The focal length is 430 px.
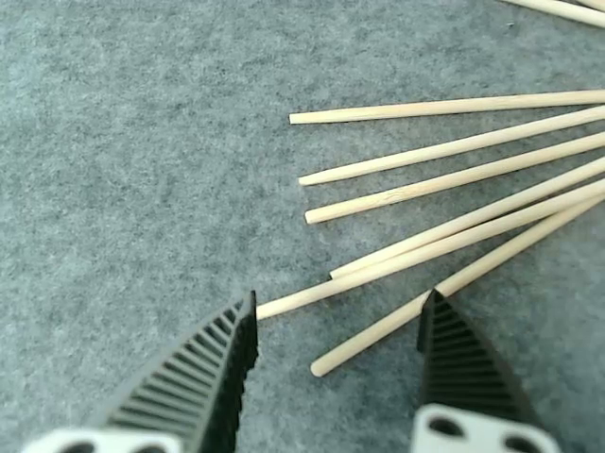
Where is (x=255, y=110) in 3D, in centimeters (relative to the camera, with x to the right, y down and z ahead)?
(-1.6, -4.6, 17.6)

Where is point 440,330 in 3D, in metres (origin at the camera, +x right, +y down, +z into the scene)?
(0.035, 0.026, 0.104)

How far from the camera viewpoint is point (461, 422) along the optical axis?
0.237ft

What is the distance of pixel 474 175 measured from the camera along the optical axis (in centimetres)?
16.8

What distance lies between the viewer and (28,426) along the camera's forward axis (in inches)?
5.91

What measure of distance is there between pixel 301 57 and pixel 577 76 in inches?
4.62

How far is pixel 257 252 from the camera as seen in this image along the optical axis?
0.16 metres

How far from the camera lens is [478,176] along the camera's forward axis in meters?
0.17

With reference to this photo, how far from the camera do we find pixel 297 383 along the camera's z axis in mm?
149

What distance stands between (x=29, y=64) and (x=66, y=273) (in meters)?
0.09

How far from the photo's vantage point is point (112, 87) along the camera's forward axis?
17.8cm

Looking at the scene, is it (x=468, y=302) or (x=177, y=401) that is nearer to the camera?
(x=177, y=401)

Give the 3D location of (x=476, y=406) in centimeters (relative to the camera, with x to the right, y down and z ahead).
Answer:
(3.3, 3.3, 7.9)

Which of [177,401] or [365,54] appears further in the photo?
[365,54]

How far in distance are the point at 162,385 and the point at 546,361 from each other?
13.5 centimetres

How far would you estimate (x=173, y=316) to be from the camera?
156mm

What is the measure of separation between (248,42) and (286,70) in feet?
0.07

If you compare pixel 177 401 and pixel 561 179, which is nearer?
pixel 177 401

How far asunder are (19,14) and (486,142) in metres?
0.21

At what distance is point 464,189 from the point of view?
0.554ft

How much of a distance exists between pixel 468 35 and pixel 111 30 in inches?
6.04
